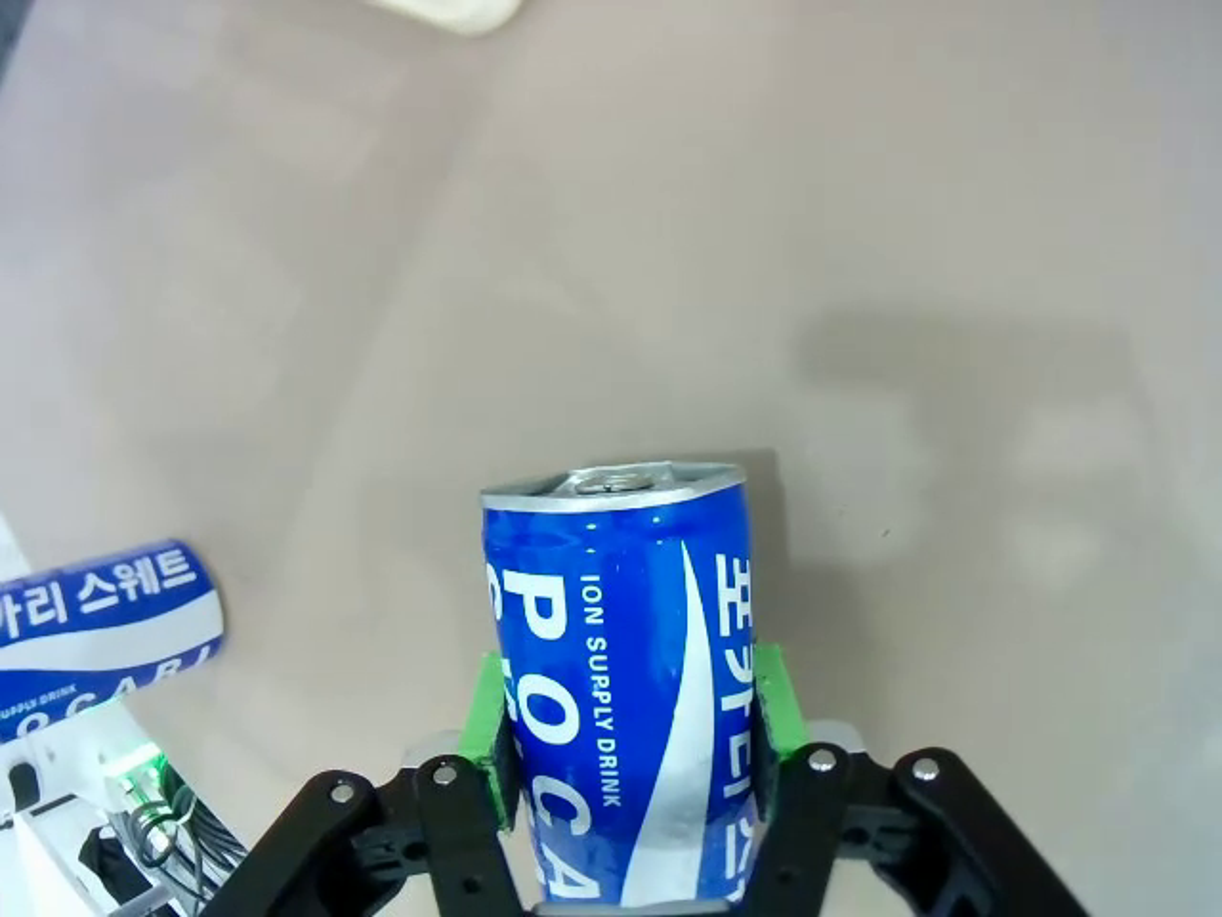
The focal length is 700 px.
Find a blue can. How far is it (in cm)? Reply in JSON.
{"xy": [621, 562], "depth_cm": 10.6}
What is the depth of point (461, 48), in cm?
17.6
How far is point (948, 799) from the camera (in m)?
0.089
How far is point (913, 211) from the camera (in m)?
0.142
